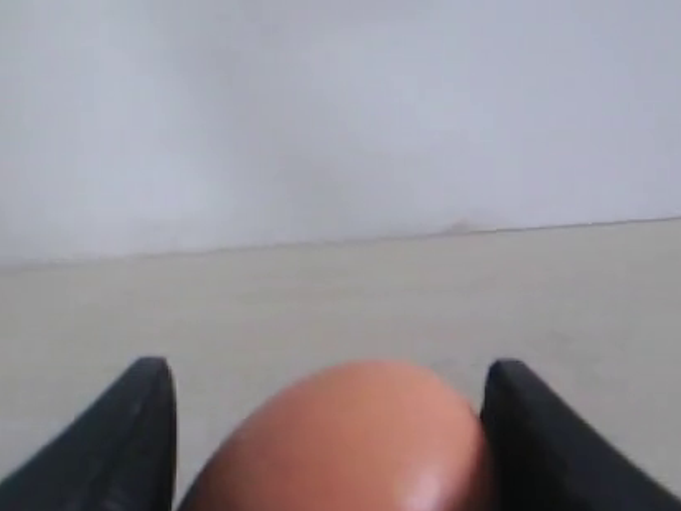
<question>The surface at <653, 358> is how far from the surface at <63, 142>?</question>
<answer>The distance is about 45.5 cm.</answer>
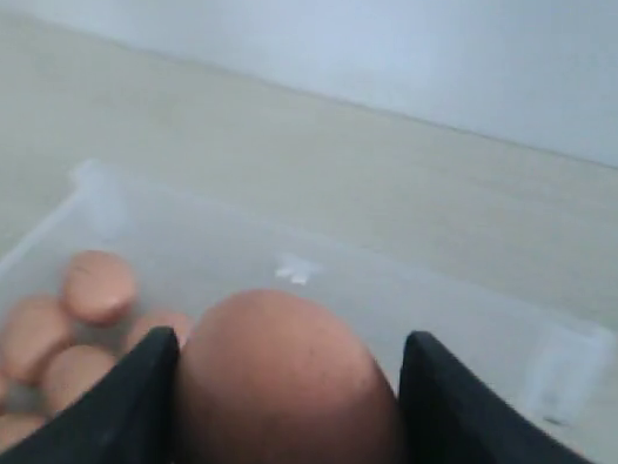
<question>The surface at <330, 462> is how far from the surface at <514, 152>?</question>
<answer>The distance is about 43.4 cm.</answer>
